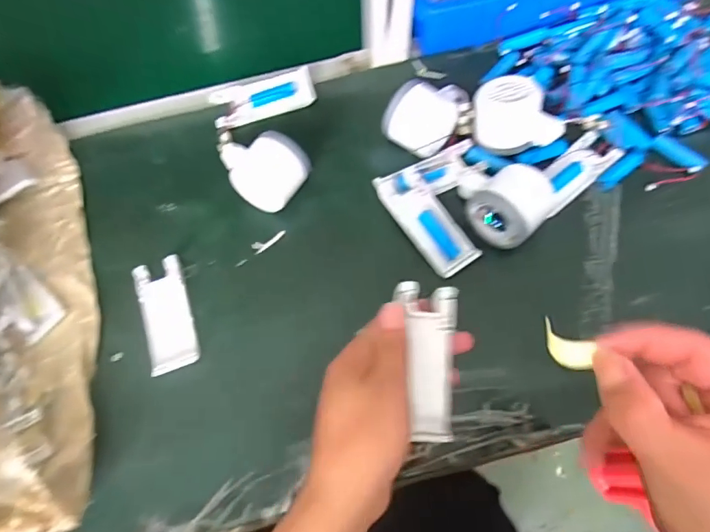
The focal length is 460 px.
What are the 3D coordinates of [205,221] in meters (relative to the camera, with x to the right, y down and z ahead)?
(-0.149, -0.044, 0.458)

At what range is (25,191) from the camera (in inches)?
18.29

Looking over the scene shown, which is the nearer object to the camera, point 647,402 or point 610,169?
point 647,402

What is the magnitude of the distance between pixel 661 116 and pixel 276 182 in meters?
0.388

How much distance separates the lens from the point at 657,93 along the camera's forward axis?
0.476 metres

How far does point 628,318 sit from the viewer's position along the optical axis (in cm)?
39.9

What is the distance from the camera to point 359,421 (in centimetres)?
26.4

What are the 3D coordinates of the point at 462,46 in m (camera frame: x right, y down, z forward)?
(0.115, -0.238, 0.504)

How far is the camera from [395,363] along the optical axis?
0.954ft

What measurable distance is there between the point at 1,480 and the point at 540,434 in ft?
1.296

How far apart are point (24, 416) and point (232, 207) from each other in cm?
24.8

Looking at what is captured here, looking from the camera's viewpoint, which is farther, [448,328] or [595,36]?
[595,36]

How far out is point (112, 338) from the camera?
1.353 ft

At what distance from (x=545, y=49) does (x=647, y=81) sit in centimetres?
10.6

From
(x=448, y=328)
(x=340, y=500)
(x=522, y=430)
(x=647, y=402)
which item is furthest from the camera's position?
(x=522, y=430)

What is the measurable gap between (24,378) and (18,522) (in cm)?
12.9

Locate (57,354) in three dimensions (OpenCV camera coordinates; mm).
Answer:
(-261, 78, 399)

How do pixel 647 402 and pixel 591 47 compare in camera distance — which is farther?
pixel 591 47

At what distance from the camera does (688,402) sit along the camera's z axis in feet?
0.768

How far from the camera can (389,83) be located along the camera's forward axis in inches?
19.82

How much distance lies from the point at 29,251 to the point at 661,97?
2.130ft

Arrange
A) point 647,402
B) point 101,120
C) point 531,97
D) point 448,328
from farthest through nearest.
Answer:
point 101,120 → point 531,97 → point 448,328 → point 647,402

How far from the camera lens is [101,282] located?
43.0 cm
